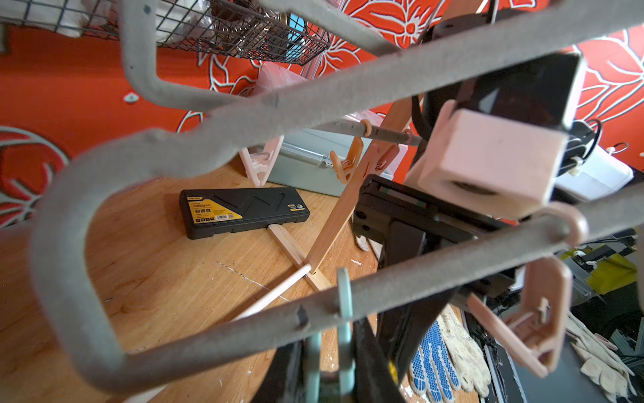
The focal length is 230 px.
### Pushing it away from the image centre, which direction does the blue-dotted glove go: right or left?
right

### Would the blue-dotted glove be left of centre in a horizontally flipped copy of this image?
yes

